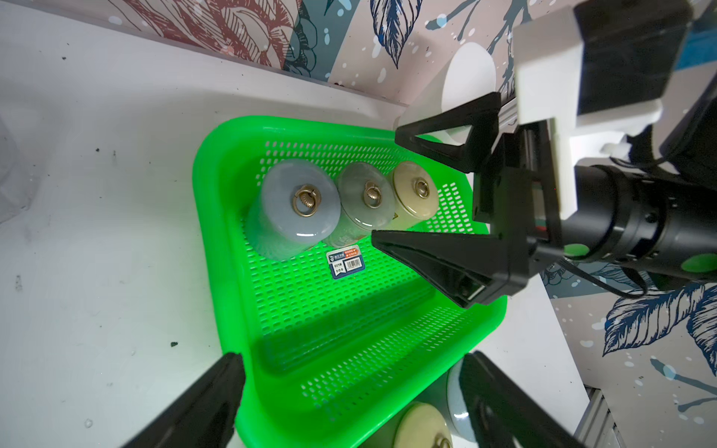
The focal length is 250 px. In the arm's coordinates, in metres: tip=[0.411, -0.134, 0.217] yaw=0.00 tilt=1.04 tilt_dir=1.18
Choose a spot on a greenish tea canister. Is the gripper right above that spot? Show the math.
Greenish tea canister: at (366, 198)
Where the gripper would land: (243, 354)
Error right in the image ≈ 0.078 m
Error up in the image ≈ 0.139 m
Image right, in the arm's axes = (cos(yaw), sin(yaw)) = (cos(0.00), sin(0.00)) = (1.000, 0.000)
Image up, in the arm's axes = (-sin(yaw), cos(yaw)) = (0.000, 1.000)
Move = error right × image right + error up × image up = 0.078 × (1.000, 0.000) + 0.139 × (0.000, 1.000) = (0.078, 0.139) m
Target = tip + move = (0.411, -0.134) + (0.078, 0.139) = (0.489, 0.005) m
Length of the move = √(0.078² + 0.139²) = 0.159 m
Lined up (within 0.02 m)? 0.159 ≥ 0.02, so no
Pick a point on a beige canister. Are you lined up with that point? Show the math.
Beige canister: at (415, 189)
Where the gripper would land: (243, 354)
Error right in the image ≈ 0.152 m
Error up in the image ≈ 0.173 m
Image right, in the arm's axes = (cos(yaw), sin(yaw)) = (cos(0.00), sin(0.00)) = (1.000, 0.000)
Image up, in the arm's axes = (-sin(yaw), cos(yaw)) = (0.000, 1.000)
Move = error right × image right + error up × image up = 0.152 × (1.000, 0.000) + 0.173 × (0.000, 1.000) = (0.152, 0.173) m
Target = tip + move = (0.411, -0.134) + (0.152, 0.173) = (0.563, 0.039) m
Length of the move = √(0.152² + 0.173²) = 0.230 m
Lined up (within 0.02 m)? 0.230 ≥ 0.02, so no
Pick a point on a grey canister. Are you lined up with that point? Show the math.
Grey canister: at (299, 201)
Where the gripper would land: (243, 354)
Error right in the image ≈ 0.006 m
Error up in the image ≈ 0.114 m
Image right, in the arm's axes = (cos(yaw), sin(yaw)) = (cos(0.00), sin(0.00)) = (1.000, 0.000)
Image up, in the arm's axes = (-sin(yaw), cos(yaw)) = (0.000, 1.000)
Move = error right × image right + error up × image up = 0.006 × (1.000, 0.000) + 0.114 × (0.000, 1.000) = (0.006, 0.114) m
Target = tip + move = (0.411, -0.134) + (0.006, 0.114) = (0.417, -0.020) m
Length of the move = √(0.006² + 0.114²) = 0.114 m
Lined up (within 0.02 m)? 0.114 ≥ 0.02, so no
